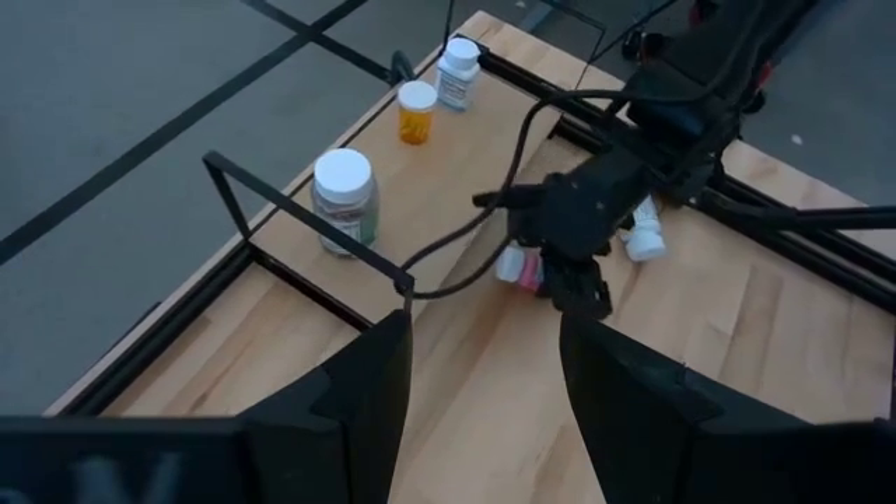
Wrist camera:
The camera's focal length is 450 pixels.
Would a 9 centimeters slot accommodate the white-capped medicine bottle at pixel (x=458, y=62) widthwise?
Yes.
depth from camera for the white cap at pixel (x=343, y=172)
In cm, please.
The white cap at pixel (x=343, y=172) appears at a camera distance of 39.7 centimeters.
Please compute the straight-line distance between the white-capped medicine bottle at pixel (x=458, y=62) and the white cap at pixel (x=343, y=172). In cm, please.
The 3D distance between the white-capped medicine bottle at pixel (x=458, y=62) and the white cap at pixel (x=343, y=172) comes to 24.9 centimeters.
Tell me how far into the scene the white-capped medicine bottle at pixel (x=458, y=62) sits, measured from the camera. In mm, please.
Seen from the camera, the white-capped medicine bottle at pixel (x=458, y=62) lies at a depth of 553 millimeters.
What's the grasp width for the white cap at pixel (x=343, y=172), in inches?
The true width of the white cap at pixel (x=343, y=172) is 1.9 inches.
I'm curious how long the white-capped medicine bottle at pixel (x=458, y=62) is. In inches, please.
In the real world, the longest dimension of the white-capped medicine bottle at pixel (x=458, y=62) is about 3.2 inches.
